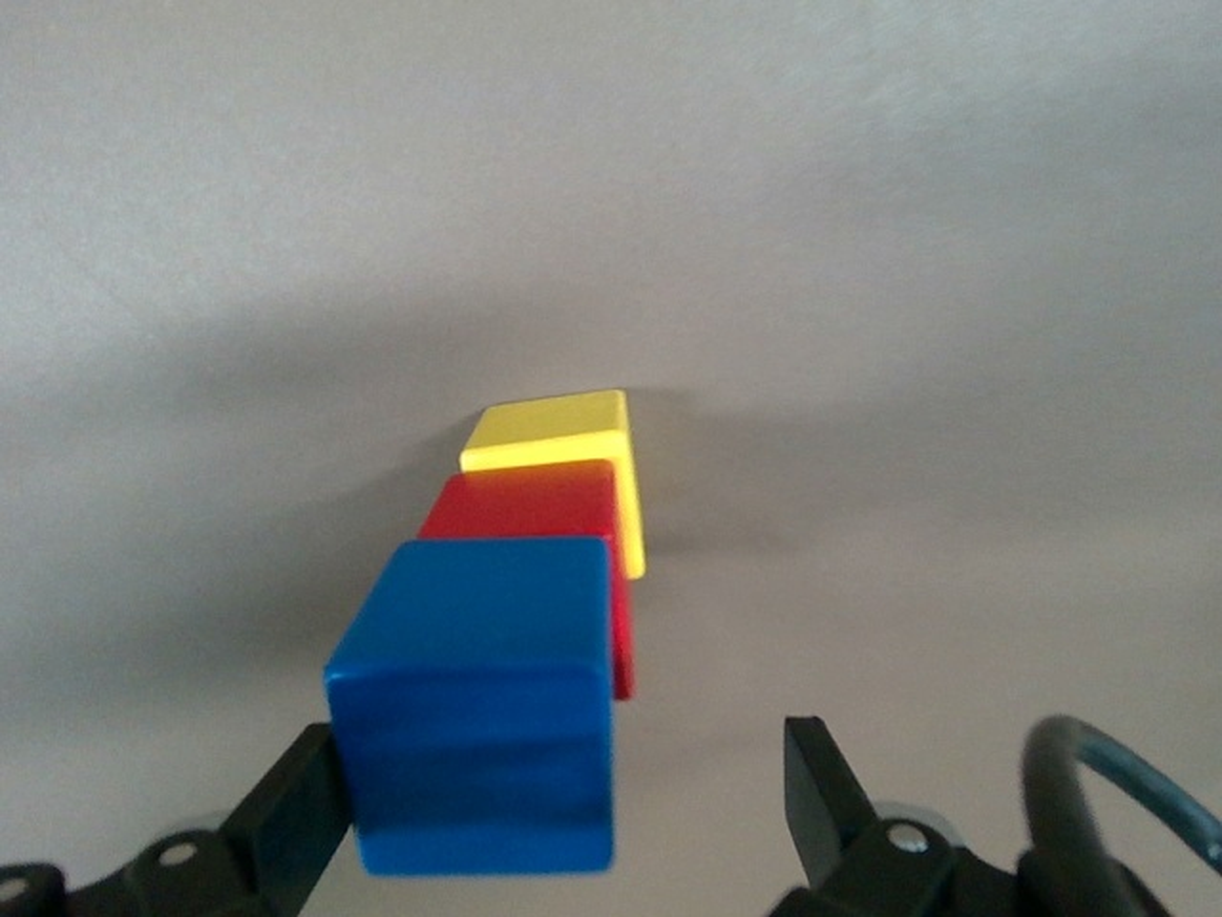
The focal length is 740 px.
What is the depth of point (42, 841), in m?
0.337
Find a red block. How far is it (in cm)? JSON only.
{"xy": [566, 497], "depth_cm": 19.3}
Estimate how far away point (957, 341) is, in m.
0.252
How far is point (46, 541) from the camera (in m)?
0.282
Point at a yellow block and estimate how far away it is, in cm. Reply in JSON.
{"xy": [569, 428], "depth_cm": 22.3}
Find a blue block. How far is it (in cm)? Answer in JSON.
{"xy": [468, 673], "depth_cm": 13.1}
